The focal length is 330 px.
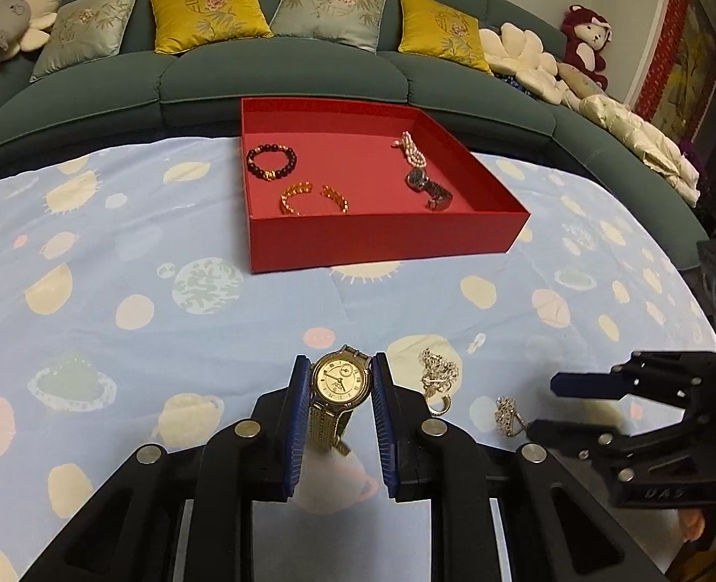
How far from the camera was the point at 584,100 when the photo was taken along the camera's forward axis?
111.0 centimetres

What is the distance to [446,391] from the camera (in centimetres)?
19.4

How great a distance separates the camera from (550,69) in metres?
1.305

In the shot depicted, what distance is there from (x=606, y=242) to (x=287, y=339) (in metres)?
0.467

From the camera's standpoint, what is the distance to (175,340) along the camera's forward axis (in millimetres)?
178

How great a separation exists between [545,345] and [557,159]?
1.194m

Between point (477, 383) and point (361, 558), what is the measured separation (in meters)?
0.131

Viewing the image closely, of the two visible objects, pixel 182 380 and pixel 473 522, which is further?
pixel 182 380

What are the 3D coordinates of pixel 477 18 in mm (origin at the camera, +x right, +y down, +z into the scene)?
(634, -1390, 1174)

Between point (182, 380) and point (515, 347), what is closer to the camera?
point (182, 380)

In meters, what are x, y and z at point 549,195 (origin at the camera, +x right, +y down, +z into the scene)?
(0.295, -0.143, 0.429)

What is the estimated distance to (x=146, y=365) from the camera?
0.534 feet

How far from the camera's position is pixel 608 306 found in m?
0.290

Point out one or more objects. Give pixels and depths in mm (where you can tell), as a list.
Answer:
- pale blue spotted cloth (129, 268): 203 mm
- dark bead bracelet (271, 163)
- red tray (385, 236): 232 mm
- gold watch (340, 386): 114 mm
- steel watch (428, 187): 340 mm
- green sofa (284, 82): 718 mm

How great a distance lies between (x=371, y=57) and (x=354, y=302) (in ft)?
3.275

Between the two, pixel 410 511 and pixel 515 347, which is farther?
pixel 515 347

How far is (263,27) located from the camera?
0.860 metres

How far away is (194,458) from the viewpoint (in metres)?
0.071
